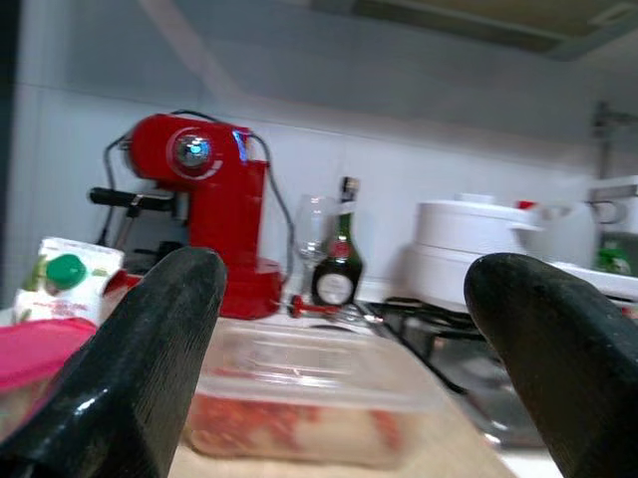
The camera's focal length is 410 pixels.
[INFO] farther of the spot at x=179, y=324 and the green cap: The green cap
[INFO] the spot at x=386, y=159 ↔ the spot at x=635, y=212 distance: 49.2 centimeters
[INFO] depth reading for the spot at x=253, y=437: 26.1 centimeters
[INFO] which farther the spot at x=341, y=456 vs the wine bottle: The wine bottle
